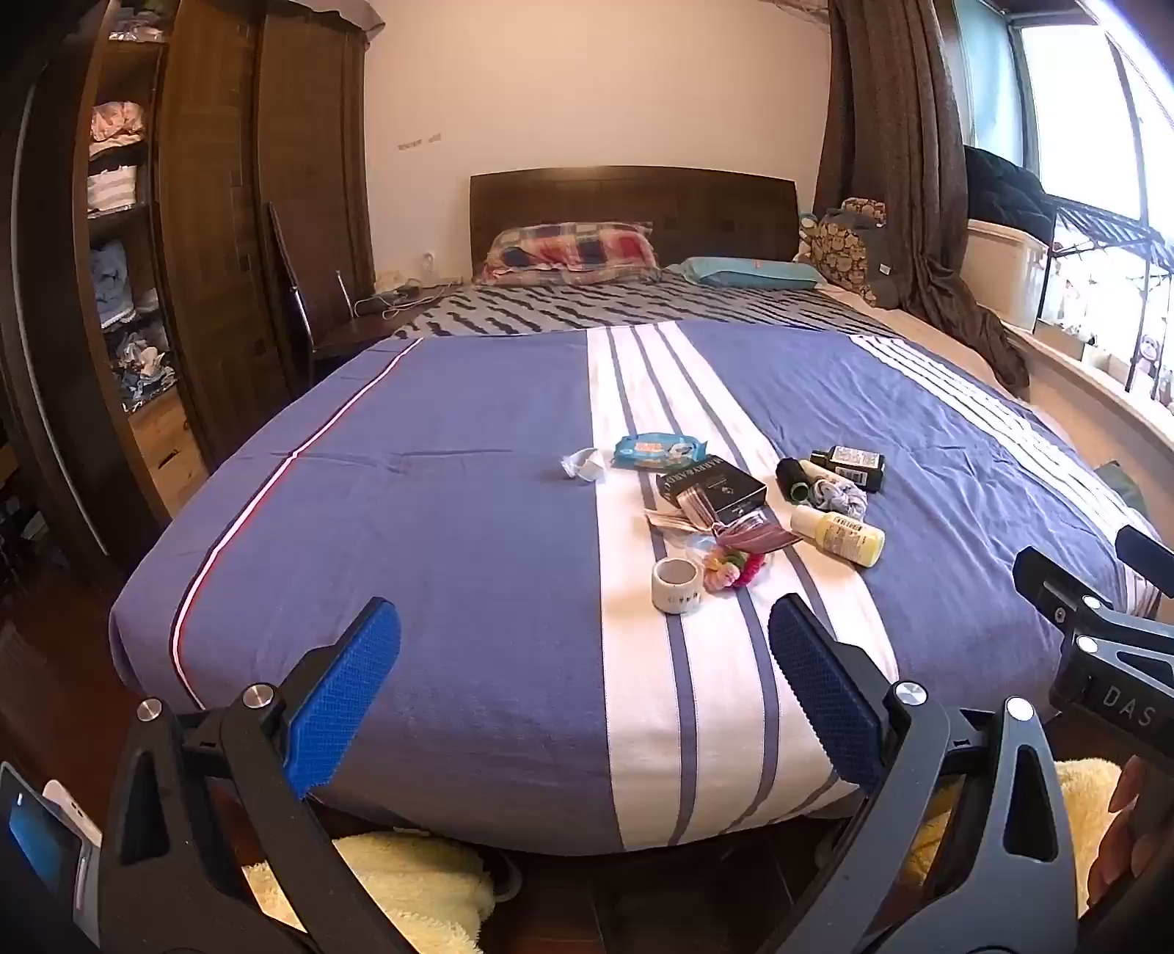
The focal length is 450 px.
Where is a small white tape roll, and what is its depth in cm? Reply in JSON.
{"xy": [677, 584], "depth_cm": 28.3}
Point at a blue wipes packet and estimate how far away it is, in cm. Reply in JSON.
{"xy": [655, 450], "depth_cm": 46.0}
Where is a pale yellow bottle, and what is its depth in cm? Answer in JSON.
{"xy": [839, 536], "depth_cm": 31.3}
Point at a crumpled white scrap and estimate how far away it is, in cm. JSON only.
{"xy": [584, 464], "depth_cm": 43.7}
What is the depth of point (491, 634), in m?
0.287
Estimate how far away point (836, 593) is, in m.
0.289
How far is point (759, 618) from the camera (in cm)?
28.1
